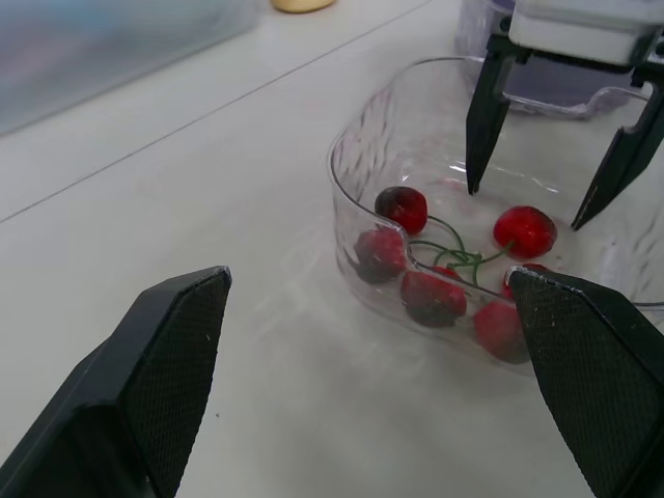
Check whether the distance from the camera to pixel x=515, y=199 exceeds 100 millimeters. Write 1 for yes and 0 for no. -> 1
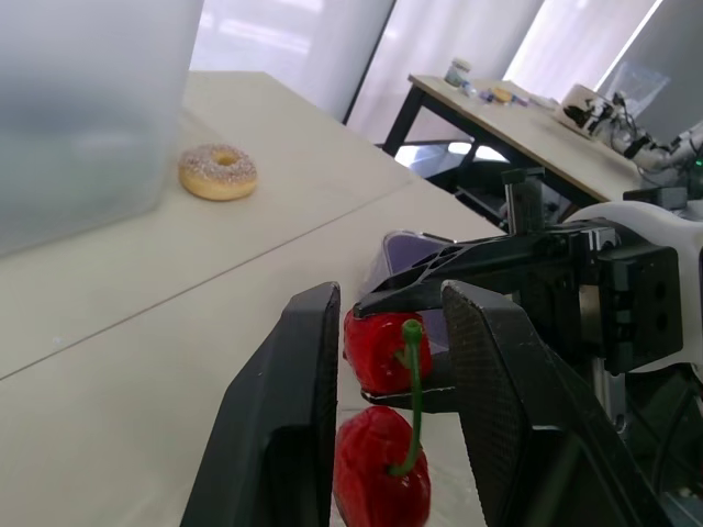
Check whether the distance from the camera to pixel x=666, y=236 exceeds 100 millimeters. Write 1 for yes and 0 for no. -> 1
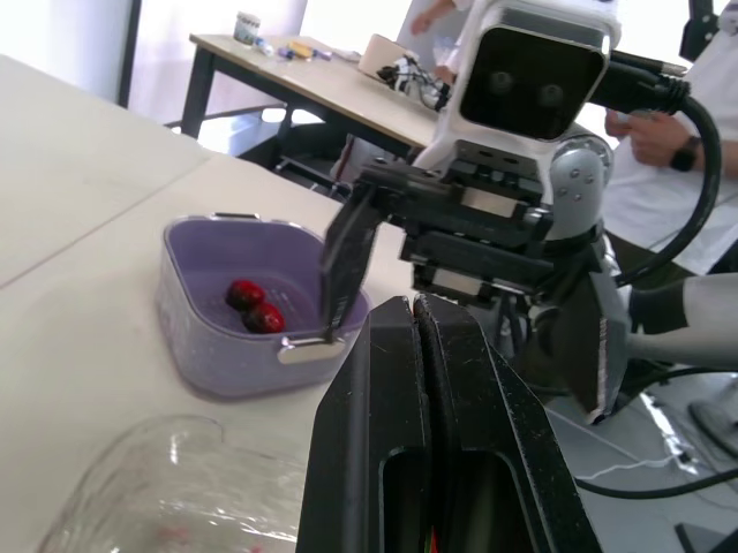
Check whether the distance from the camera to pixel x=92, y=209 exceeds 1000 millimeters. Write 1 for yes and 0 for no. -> 0
